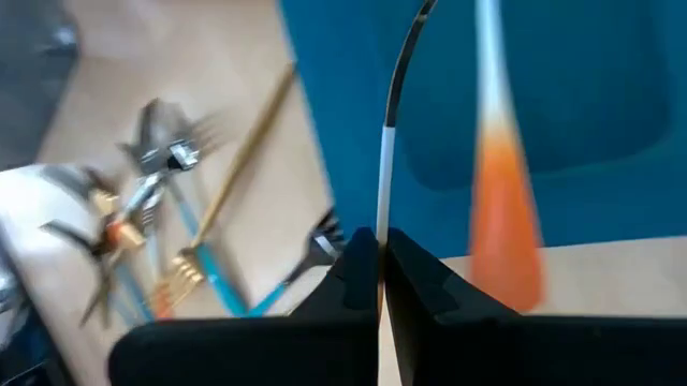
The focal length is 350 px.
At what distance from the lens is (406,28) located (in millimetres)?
166

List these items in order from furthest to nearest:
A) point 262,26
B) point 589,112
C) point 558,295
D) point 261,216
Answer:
point 261,216, point 262,26, point 558,295, point 589,112

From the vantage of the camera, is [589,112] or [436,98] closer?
[589,112]

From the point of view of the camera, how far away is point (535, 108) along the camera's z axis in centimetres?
15.0

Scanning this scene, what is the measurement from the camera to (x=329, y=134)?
5.09 inches

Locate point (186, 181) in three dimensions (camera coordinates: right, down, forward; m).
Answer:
(-0.114, -0.009, 0.258)

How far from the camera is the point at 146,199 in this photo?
0.281m

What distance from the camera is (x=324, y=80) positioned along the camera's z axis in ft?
0.435

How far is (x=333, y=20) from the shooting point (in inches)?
5.73

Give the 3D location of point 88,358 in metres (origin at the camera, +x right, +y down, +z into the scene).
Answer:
(-0.287, 0.188, 0.394)

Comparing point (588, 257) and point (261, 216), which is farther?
point (261, 216)

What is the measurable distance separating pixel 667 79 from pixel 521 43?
0.173 feet

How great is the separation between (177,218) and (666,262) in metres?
0.290

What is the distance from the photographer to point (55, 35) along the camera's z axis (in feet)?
0.859

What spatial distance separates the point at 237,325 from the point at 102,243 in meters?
0.358

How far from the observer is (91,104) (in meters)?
0.291

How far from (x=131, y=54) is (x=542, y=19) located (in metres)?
0.265

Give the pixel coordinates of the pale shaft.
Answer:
(382,182)
